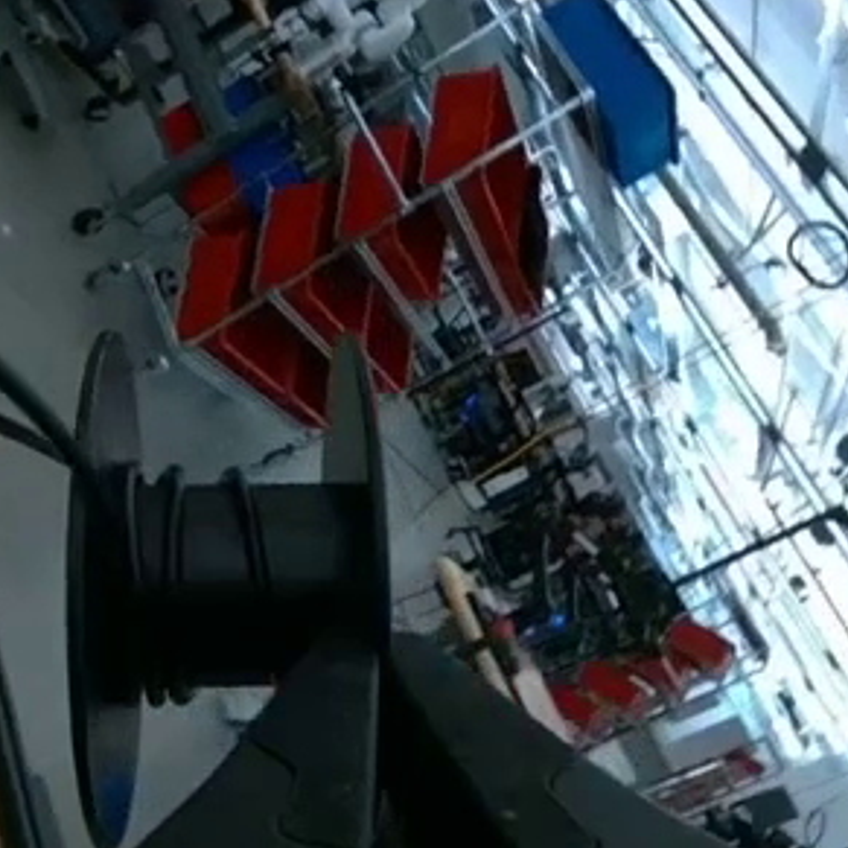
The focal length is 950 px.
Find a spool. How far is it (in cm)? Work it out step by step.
Position in the image: (231, 569)
Endpoints: (68, 591), (386, 591)
Apparent size = 386 − 68 = 318 px
Physical size ≈ 3.9 cm
Distance from the camera = focal length × physical size ÷ apparent size = 950 × 3.9 ÷ 318 = 11.7 cm
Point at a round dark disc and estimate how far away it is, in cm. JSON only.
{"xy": [106, 700], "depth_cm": 12.2}
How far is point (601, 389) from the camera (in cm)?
460.4
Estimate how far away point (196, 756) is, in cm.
248.8
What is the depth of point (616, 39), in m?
2.89
